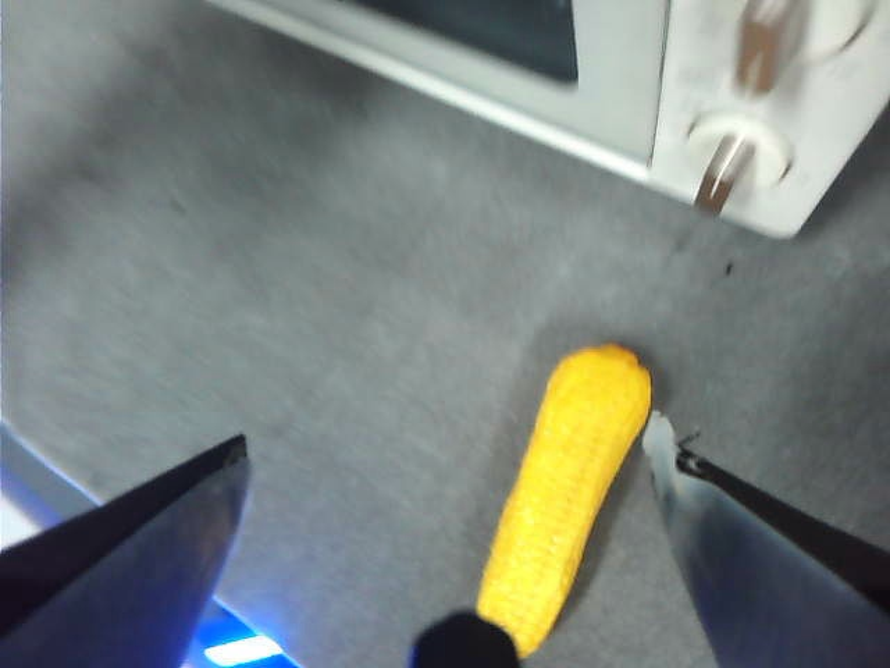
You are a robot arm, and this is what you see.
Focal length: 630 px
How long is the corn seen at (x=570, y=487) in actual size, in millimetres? Around 130 millimetres, longest side.
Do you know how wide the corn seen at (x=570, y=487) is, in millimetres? About 37 millimetres.
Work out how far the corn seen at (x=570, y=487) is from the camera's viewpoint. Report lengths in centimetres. 26.5 centimetres, roughly.
